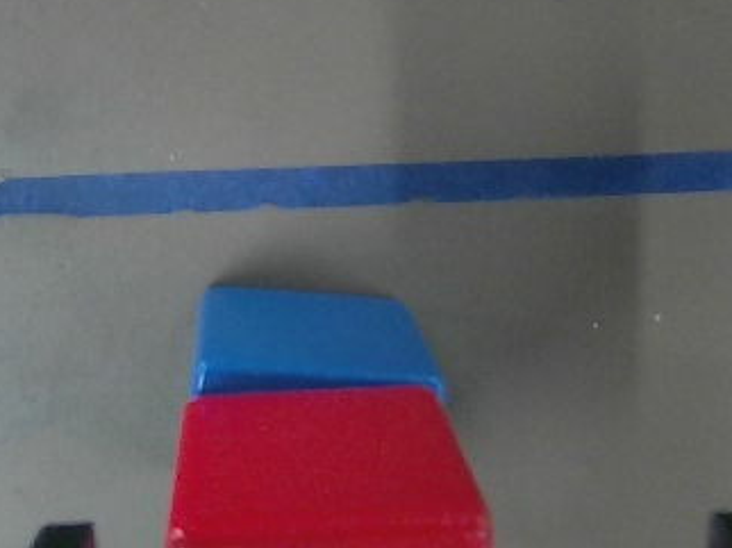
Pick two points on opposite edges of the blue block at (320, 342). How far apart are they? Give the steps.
Actual size ≈ 4.7 cm
Edges: (199, 340), (424, 344)
Size in the image = sqrt((424 - 199)^2 + (344 - 340)^2) = 225 px
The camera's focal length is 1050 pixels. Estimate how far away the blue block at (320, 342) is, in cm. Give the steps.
Depth = focal length * actual size / size in the image = 1050 * 4.7 / 225 = 21.9 cm
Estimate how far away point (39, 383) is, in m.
0.248
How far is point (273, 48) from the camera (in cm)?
23.7
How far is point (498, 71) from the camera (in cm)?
24.2
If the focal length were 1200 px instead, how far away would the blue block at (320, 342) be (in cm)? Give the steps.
Depth = focal length * actual size / size in the image = 1200 * 4.7 / 225 = 25.1 cm
